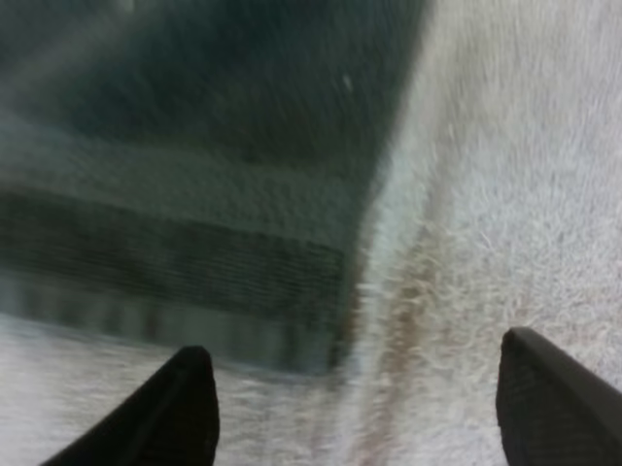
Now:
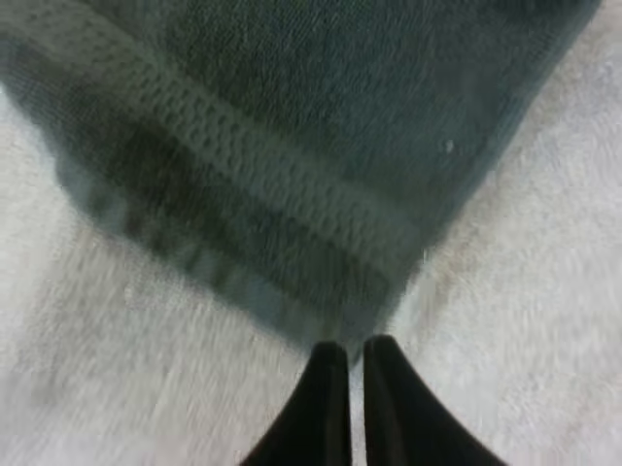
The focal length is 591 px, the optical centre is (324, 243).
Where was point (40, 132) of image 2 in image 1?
out of view
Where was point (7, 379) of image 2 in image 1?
out of view
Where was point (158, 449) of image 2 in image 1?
out of view
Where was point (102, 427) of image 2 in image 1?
out of view
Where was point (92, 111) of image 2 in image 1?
out of view
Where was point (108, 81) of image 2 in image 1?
out of view
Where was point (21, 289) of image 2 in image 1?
out of view
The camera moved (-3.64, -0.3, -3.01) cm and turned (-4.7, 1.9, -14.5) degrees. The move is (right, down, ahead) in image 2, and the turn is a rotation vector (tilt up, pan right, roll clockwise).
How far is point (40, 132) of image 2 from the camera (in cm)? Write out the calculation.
In image 1: out of view, so can't triangulate
Depth by eye ≈ 14.4 cm
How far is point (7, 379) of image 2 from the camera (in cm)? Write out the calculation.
In image 1: out of view, so can't triangulate
Depth by eye ≈ 19.8 cm
